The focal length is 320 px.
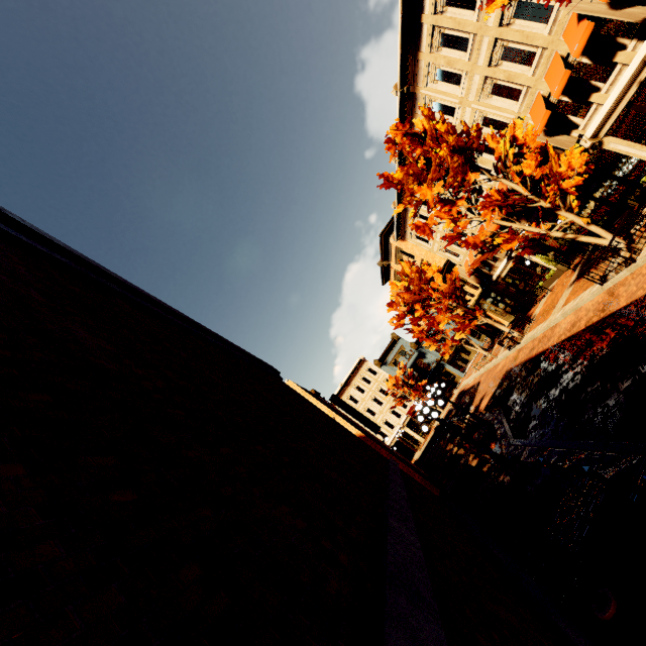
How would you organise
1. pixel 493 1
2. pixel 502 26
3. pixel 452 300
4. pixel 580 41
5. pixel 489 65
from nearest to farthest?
pixel 493 1, pixel 580 41, pixel 502 26, pixel 489 65, pixel 452 300

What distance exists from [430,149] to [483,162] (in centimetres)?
819

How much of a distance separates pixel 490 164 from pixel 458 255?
35.7 ft

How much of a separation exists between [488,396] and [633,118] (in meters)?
16.6

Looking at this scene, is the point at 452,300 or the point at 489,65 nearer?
the point at 489,65

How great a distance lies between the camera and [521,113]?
16.1 metres

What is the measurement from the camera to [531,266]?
81.9 feet

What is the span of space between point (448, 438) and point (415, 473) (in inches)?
344

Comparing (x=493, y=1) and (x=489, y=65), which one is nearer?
(x=493, y=1)

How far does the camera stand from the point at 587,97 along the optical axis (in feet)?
45.5

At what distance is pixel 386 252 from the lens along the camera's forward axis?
36094 mm

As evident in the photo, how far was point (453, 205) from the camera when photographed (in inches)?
575

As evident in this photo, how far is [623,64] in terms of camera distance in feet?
41.0

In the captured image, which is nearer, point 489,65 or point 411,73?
point 489,65

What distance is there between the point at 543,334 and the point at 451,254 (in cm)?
1342

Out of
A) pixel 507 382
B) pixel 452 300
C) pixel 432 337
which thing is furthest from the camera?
pixel 432 337

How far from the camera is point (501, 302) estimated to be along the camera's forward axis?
30656mm

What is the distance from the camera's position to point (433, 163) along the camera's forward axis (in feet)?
46.4

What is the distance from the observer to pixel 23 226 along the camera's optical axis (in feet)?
15.7

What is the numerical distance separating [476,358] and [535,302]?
18.9 m

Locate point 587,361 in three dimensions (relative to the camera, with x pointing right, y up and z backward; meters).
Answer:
(8.99, -1.32, -10.96)

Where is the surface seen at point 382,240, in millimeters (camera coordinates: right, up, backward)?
(6153, 8572, -33656)

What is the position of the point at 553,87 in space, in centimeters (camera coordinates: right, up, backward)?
(980, 1001, -1372)
